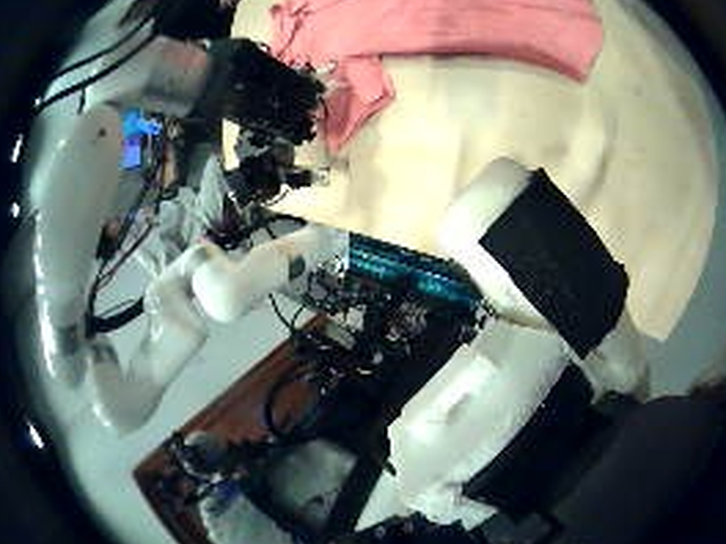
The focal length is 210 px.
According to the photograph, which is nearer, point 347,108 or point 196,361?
point 347,108

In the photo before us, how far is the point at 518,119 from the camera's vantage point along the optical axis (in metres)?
0.183

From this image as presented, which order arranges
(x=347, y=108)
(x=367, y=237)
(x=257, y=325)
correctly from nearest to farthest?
(x=347, y=108) → (x=367, y=237) → (x=257, y=325)

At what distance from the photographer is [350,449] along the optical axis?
0.483 m

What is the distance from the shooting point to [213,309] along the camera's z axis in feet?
0.943

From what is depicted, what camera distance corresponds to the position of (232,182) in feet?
0.803

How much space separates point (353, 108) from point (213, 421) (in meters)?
1.844

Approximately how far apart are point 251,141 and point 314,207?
21.6 cm

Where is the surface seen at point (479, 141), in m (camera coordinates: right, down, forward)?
(0.157, -0.178, 0.226)

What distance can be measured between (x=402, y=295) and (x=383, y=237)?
0.450ft

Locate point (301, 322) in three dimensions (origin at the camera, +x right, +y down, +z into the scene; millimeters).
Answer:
(-568, 466, 1847)

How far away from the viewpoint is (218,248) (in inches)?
13.43

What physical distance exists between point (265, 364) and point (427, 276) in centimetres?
161.3

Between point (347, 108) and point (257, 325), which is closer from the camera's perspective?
point (347, 108)

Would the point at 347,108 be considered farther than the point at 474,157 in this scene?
Yes

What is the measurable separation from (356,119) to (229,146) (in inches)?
20.24

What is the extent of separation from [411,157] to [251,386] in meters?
1.747

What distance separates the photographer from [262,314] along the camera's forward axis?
1.884 m

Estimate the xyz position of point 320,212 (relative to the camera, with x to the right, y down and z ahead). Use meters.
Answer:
(-0.095, -0.130, 0.445)

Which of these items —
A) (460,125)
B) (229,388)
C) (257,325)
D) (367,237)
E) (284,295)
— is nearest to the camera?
(460,125)

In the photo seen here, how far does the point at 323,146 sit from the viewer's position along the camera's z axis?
0.366 meters

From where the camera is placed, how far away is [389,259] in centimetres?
46.2

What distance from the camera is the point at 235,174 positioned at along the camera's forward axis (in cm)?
24.3
